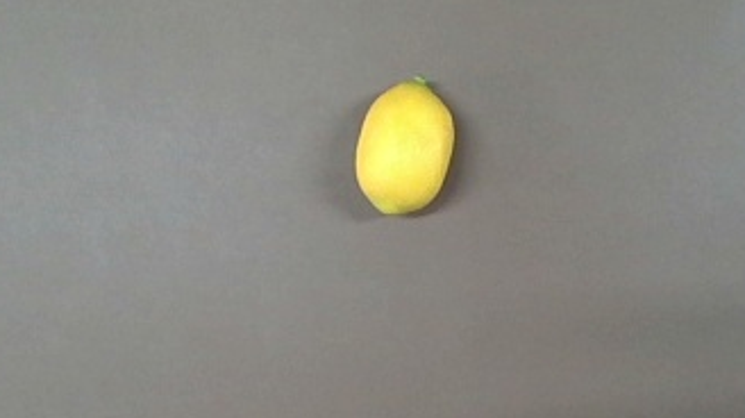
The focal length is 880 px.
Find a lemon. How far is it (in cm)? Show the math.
Pixel: (407, 135)
Edges: (405, 82), (405, 212)
Size in pixels = 212 - 82 = 130 px
Actual size: about 8.4 cm
Distance = focal length * actual size / size in pixels = 880 * 8.4 / 130 = 56.9 cm
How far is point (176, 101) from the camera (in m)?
0.621
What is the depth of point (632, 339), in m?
0.627
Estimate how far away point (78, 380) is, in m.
0.643
